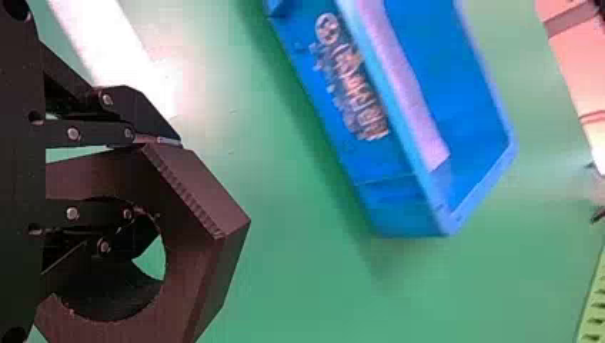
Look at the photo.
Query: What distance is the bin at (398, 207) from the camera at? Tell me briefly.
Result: Somewhere near 343 mm.
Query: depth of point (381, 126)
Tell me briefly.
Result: About 314 mm.
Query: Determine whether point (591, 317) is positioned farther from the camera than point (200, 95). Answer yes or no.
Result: Yes
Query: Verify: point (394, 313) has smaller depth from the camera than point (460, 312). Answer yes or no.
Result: Yes
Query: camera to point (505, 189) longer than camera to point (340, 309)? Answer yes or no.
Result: Yes
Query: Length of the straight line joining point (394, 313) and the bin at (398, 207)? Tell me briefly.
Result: Just about 154 mm.
